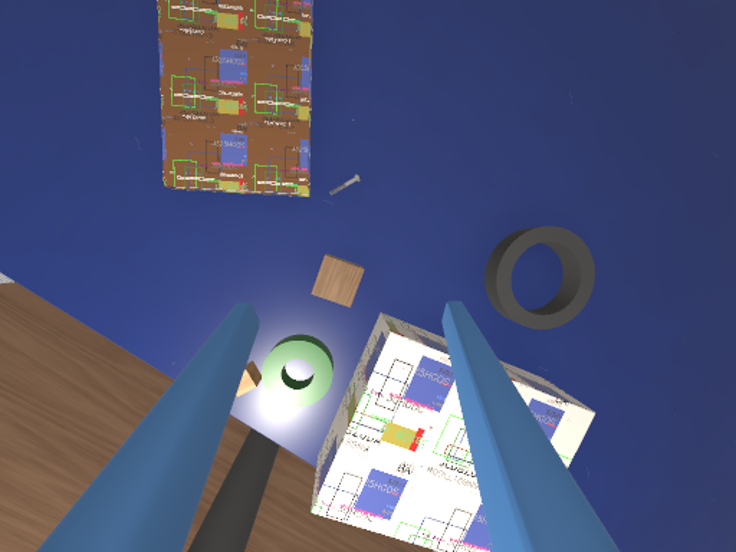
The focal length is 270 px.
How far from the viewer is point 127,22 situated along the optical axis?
9.68 inches

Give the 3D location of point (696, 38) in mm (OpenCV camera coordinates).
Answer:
(348, -252, 291)

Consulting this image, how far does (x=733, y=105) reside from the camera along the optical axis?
302mm

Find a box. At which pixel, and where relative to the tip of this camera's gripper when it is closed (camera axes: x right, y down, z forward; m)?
(420,443), offset (0.053, 0.132, 0.131)

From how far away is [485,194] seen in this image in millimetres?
289

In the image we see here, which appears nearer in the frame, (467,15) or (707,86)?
(467,15)

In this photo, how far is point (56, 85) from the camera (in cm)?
24.7

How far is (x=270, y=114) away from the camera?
9.81 inches

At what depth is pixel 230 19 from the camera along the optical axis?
239mm

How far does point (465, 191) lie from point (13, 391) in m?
0.784

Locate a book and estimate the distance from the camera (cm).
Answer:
(236,95), 24.5 cm

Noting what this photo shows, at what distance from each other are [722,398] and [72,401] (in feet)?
3.322

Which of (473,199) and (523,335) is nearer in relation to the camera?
(473,199)

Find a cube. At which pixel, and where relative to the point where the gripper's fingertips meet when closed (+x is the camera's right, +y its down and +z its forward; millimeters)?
(249, 378), offset (-109, 86, 159)

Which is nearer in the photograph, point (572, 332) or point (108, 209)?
point (108, 209)

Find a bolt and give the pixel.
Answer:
(345,184)

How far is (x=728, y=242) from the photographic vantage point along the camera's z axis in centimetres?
31.9

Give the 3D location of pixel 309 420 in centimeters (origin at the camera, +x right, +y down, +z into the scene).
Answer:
(-6.4, 15.8, 29.9)

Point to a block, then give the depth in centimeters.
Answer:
(338, 281), 24.8 centimeters

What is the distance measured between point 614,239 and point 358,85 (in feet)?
1.058

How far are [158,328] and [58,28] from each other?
281mm

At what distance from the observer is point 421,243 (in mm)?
289
